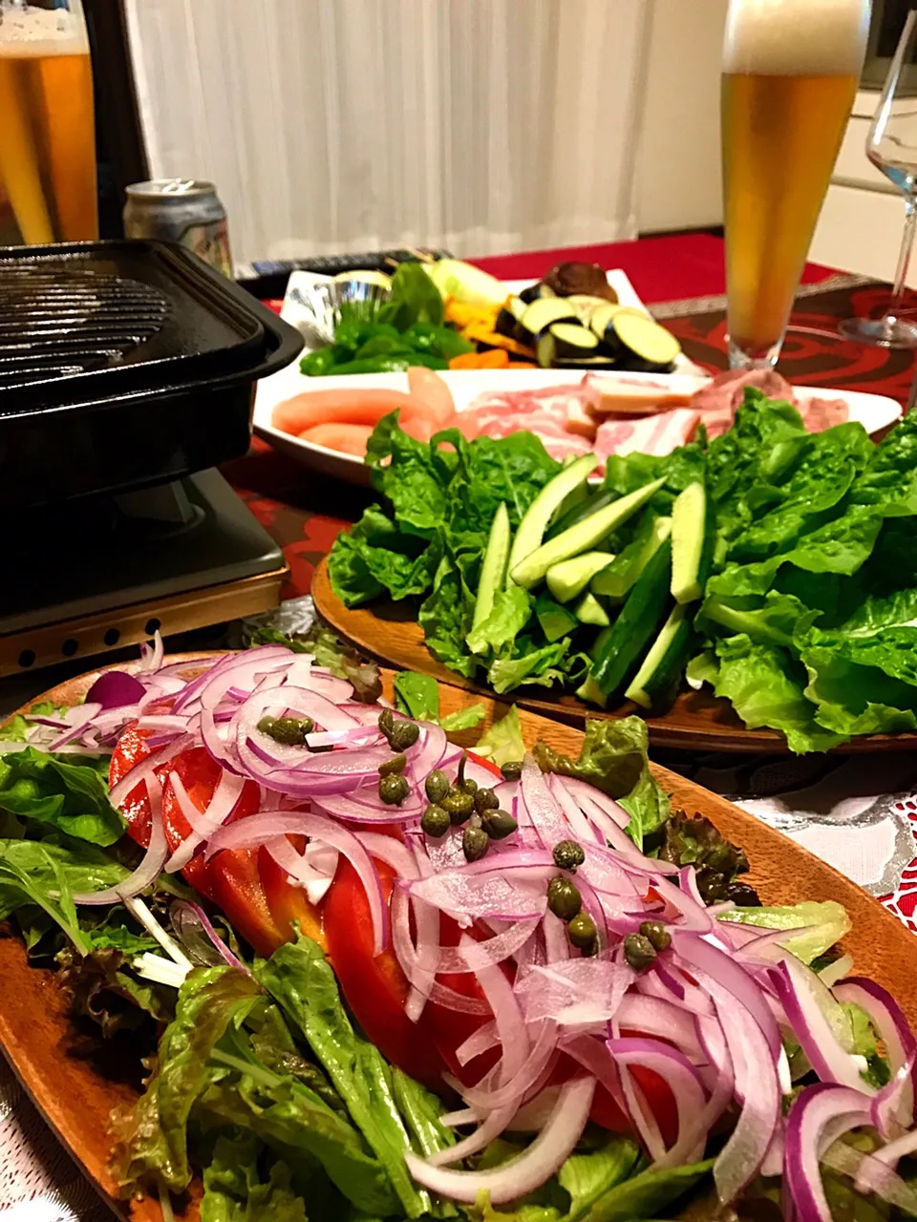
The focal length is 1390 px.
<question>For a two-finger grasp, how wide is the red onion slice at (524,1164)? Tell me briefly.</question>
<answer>Maybe 0.4 in.</answer>
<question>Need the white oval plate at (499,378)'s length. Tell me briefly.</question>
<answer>It measures roughly 13.5 in.</answer>
